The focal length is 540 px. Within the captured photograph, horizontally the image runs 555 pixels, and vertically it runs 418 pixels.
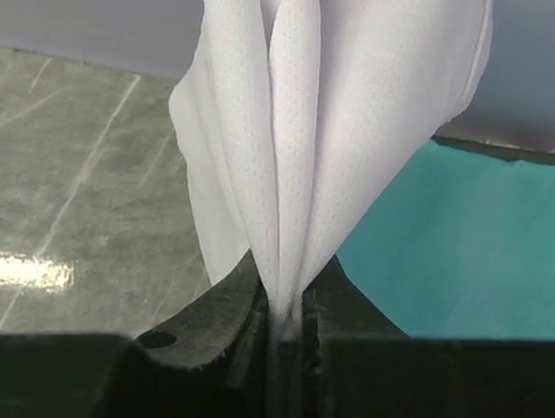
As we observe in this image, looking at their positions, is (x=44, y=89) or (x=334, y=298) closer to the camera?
(x=334, y=298)

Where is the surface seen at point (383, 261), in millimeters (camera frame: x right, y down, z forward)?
(72, 35, 362)

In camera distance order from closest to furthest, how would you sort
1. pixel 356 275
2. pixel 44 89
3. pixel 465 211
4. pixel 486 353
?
pixel 486 353 < pixel 356 275 < pixel 465 211 < pixel 44 89

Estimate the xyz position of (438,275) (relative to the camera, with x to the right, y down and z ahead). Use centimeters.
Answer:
(11.3, 4.6, 37.1)

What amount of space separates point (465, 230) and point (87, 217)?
27.8 centimetres

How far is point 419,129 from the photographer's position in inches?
4.65

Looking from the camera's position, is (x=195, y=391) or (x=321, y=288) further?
(x=321, y=288)

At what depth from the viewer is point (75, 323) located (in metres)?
0.396

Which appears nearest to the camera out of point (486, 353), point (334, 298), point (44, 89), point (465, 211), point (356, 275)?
point (486, 353)

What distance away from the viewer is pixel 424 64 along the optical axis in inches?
4.62

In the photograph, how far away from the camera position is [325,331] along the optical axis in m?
0.078

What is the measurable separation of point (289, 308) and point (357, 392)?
67 mm

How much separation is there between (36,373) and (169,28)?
0.352 m

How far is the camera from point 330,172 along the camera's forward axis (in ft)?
0.344

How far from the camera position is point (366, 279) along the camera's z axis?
1.171 feet

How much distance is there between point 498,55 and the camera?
32.1 centimetres

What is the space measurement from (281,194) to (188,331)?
1.27 inches

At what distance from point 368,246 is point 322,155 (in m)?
0.264

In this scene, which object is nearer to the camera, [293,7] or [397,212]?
[293,7]

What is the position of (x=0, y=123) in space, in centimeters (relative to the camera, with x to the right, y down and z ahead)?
(-20.6, -6.4, 40.8)

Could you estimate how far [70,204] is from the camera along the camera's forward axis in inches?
16.01

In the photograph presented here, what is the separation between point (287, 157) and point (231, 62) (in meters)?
0.021

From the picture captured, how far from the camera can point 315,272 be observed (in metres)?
0.105
